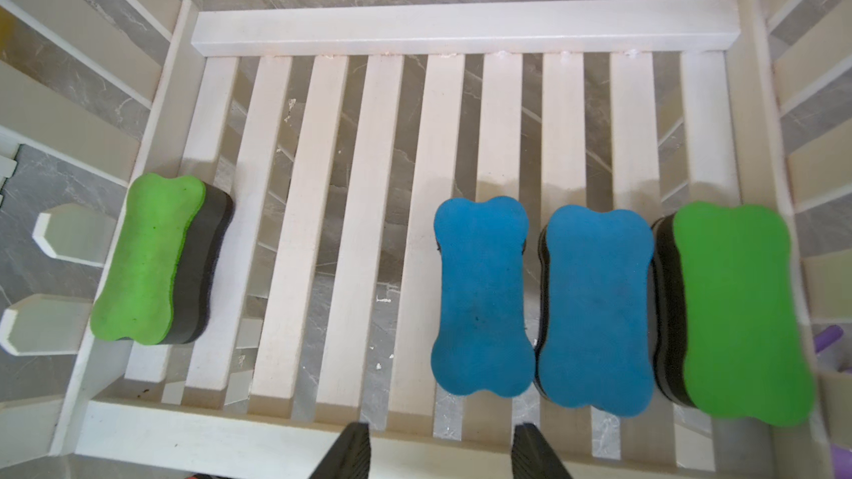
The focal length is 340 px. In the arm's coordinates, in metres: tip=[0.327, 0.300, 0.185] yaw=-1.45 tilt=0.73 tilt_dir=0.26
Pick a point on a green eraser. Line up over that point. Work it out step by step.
Green eraser: pixel (152, 302)
Going straight down, the gripper lands at: (449, 411)
Error right in the picture ≈ -0.123 m
Error up in the picture ≈ 0.039 m
Picture right, in the arm's axes = (cos(yaw), sin(yaw)) = (cos(-1.45), sin(-1.45)) = (0.121, -0.993)
Picture up, in the arm's axes = (-sin(yaw), cos(yaw)) = (0.993, 0.121)
Move = error right × picture right + error up × picture up = -0.123 × (0.121, -0.993) + 0.039 × (0.993, 0.121) = (0.024, 0.127) m
Target = tip + move = (0.327, 0.300) + (0.024, 0.127) = (0.351, 0.427) m
Distance to move = √(0.024² + 0.127²) = 0.129 m
Lined up before moving (within 0.02 m)? 0.129 ≥ 0.02, so no
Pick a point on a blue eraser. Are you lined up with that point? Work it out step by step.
Blue eraser: pixel (482, 354)
Going straight down, the gripper lands at: (449, 411)
Error right in the picture ≈ 0.014 m
Error up in the picture ≈ 0.022 m
Picture right, in the arm's axes = (cos(yaw), sin(yaw)) = (cos(-1.45), sin(-1.45)) = (0.121, -0.993)
Picture up, in the arm's axes = (-sin(yaw), cos(yaw)) = (0.993, 0.121)
Move = error right × picture right + error up × picture up = 0.014 × (0.121, -0.993) + 0.022 × (0.993, 0.121) = (0.024, -0.011) m
Target = tip + move = (0.327, 0.300) + (0.024, -0.011) = (0.351, 0.289) m
Distance to move = √(0.024² + (-0.011)²) = 0.026 m
Lined up (within 0.02 m)? 0.026 ≥ 0.02, so no
